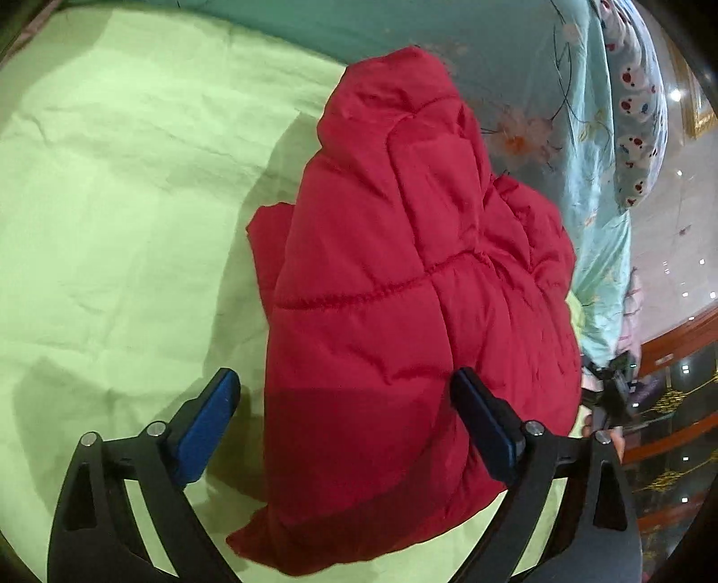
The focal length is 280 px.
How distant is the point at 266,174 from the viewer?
0.150 m

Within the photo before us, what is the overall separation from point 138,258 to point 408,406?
0.135m

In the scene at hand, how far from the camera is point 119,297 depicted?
95 millimetres

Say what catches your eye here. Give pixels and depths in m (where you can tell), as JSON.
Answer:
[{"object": "light green bed sheet", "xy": [112, 202]}, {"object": "red quilted puffer jacket", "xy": [404, 314], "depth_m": 0.098}]

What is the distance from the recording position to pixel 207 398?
82 millimetres

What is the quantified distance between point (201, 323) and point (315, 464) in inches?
3.08

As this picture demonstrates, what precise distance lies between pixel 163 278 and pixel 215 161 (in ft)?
0.242

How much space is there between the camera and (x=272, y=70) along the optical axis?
0.166 m

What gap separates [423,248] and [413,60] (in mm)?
131

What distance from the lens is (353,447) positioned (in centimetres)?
8.4

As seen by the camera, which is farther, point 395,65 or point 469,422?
point 395,65

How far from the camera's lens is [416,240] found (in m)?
0.108

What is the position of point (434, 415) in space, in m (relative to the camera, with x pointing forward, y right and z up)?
(0.098, 0.034, -0.048)

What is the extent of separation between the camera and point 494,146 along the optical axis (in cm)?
28.7

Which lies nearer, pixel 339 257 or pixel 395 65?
pixel 339 257

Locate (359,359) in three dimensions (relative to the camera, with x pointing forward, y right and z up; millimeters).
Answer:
(92, 4, -22)

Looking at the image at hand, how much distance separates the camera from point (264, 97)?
0.160m

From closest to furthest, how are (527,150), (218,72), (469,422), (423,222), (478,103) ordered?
(469,422) < (423,222) < (218,72) < (478,103) < (527,150)
